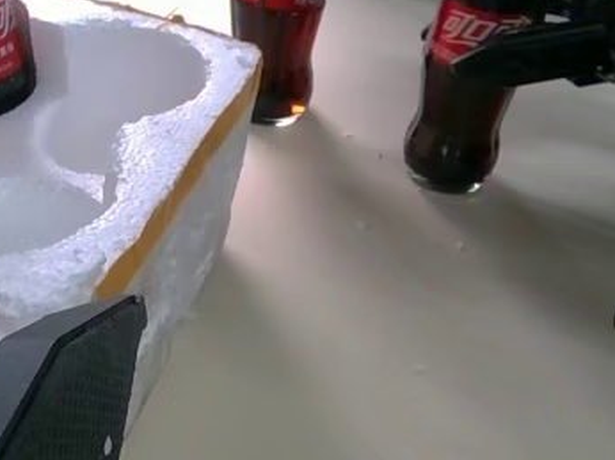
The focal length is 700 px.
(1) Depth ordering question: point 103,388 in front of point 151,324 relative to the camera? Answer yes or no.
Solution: yes
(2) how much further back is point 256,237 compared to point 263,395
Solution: ~0.078 metres
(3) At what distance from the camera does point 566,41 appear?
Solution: ~0.344 metres
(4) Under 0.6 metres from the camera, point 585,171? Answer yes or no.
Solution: yes
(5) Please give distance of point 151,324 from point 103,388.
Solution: ~0.167 metres
